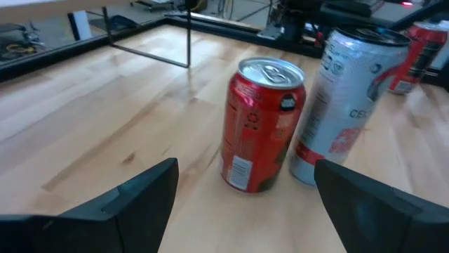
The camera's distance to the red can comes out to 174 millimetres.
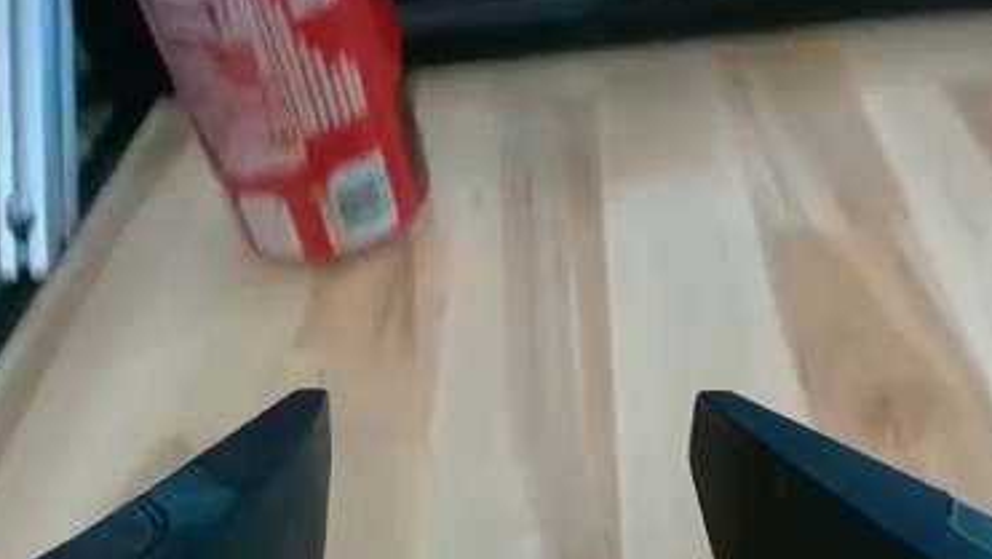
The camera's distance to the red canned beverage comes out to 216 millimetres.
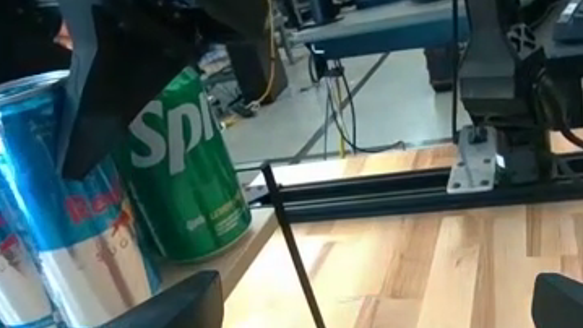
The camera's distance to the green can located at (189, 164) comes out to 299 millimetres.
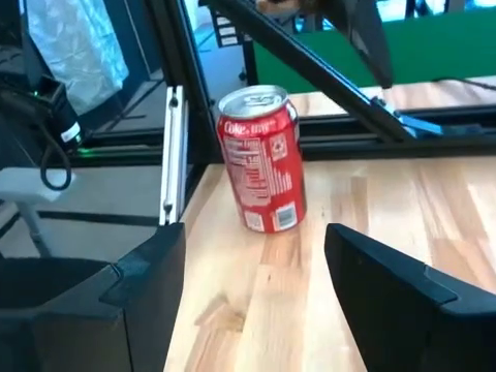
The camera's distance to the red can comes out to 255 millimetres.
